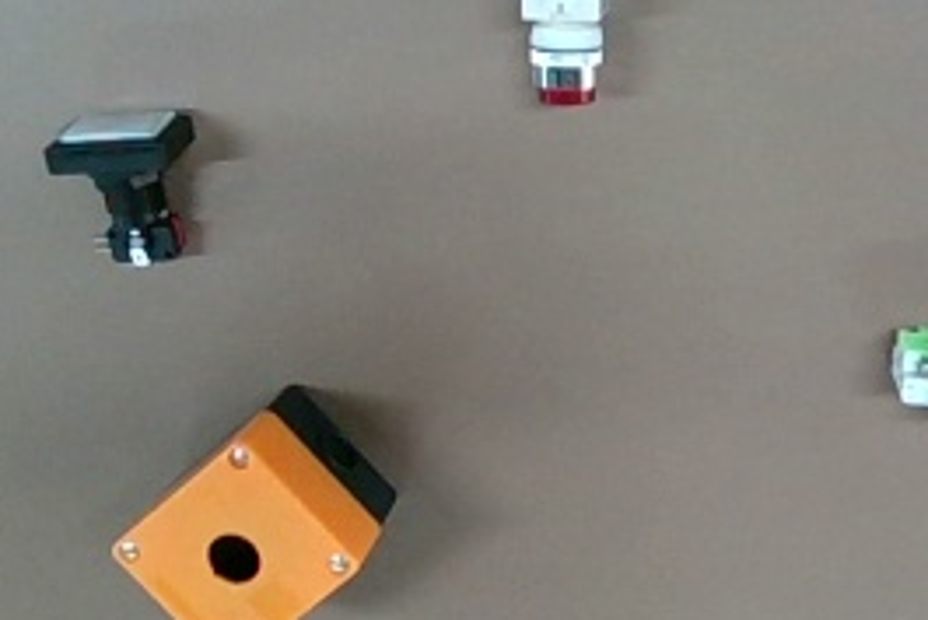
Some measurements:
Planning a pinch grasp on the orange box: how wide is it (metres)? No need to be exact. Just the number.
0.10
